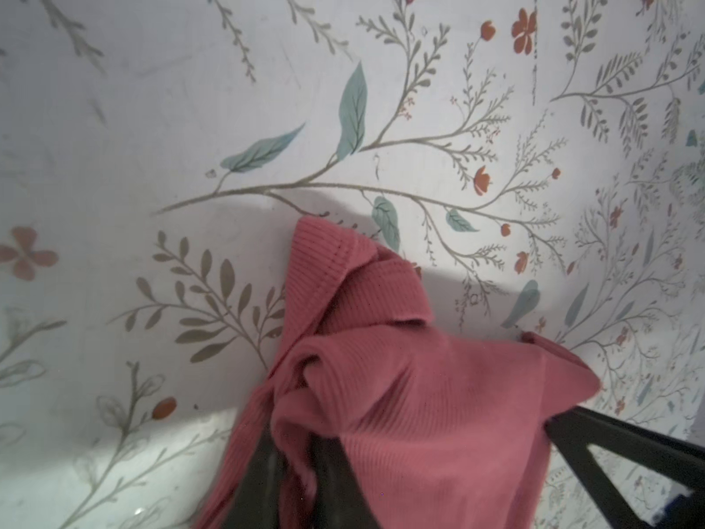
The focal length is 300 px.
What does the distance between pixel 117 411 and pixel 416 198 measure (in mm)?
121

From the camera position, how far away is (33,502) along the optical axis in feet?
0.227

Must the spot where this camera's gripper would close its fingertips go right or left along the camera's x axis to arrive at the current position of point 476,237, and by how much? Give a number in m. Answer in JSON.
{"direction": "right", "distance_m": 0.071}

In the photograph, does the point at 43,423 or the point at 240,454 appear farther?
the point at 240,454

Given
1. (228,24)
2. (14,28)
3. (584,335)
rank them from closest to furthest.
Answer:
(14,28)
(228,24)
(584,335)

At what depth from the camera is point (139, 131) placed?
0.223 feet

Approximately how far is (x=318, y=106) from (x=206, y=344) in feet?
0.256

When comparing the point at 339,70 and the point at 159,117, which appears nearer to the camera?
the point at 159,117

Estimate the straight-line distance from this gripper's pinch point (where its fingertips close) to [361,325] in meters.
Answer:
0.037

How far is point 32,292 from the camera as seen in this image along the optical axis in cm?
6.1

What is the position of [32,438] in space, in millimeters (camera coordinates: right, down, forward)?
(-85, 44, 66)

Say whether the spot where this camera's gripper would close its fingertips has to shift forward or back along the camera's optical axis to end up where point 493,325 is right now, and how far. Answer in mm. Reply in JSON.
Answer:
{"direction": "forward", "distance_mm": 73}

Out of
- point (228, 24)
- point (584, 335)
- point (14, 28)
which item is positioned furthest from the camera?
point (584, 335)

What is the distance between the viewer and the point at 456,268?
143 mm

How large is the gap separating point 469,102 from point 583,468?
0.570ft

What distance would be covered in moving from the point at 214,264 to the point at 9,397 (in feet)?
0.196

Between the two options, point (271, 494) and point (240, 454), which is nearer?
point (271, 494)

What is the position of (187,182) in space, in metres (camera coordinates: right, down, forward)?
(-0.046, -0.021, 0.076)

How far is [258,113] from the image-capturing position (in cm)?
8.3

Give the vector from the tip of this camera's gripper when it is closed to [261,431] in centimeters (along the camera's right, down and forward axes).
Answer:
(-1.4, 0.1, 0.2)

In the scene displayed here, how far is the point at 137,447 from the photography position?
0.081m

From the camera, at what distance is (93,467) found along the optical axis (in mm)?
76

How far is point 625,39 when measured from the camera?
0.176 metres

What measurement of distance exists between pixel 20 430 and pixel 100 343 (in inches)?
1.11

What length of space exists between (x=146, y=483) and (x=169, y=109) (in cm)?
10.5

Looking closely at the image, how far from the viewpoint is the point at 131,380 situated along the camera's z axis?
7.7 cm

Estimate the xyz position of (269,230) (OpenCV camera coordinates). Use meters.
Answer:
(-0.027, -0.010, 0.091)
